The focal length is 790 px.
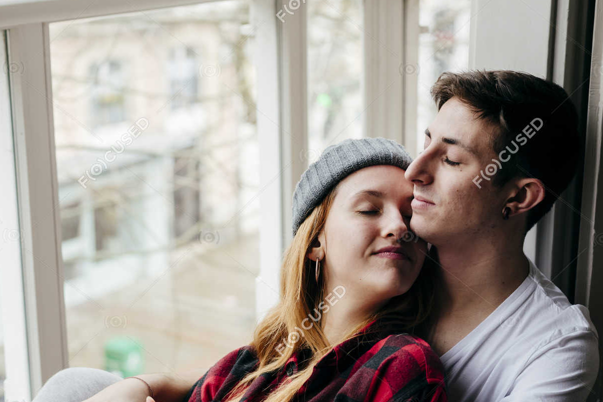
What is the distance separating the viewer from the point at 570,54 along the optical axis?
1597 mm

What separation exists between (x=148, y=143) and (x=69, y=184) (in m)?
0.34

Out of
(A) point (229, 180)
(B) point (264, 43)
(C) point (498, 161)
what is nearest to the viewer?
(C) point (498, 161)

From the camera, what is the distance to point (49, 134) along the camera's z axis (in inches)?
69.4

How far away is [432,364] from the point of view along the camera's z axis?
1.31 meters

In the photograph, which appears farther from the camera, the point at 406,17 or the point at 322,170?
the point at 406,17

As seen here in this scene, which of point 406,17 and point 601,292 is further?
point 406,17

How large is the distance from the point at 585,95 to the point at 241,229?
1913 mm

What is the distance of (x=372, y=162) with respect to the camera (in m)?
1.51

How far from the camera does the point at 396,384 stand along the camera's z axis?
50.5 inches

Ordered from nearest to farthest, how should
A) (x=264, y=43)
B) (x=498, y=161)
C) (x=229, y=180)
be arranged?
(x=498, y=161), (x=264, y=43), (x=229, y=180)

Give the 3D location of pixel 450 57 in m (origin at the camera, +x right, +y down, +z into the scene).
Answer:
(0.49, -0.47, 2.59)

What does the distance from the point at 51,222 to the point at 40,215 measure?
0.03 m

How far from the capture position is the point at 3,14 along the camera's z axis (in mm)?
1566

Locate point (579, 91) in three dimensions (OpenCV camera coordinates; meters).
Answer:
(0.58, -0.23, 1.62)

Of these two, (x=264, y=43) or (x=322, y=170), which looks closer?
(x=322, y=170)

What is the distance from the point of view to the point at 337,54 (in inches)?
104

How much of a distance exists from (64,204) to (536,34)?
6.71ft

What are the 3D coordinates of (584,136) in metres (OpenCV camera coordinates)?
(0.59, -0.13, 1.60)

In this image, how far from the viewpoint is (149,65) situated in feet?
10.2

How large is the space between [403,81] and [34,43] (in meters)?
1.32

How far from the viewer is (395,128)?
2.68 meters

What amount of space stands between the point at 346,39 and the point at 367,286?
54.2 inches
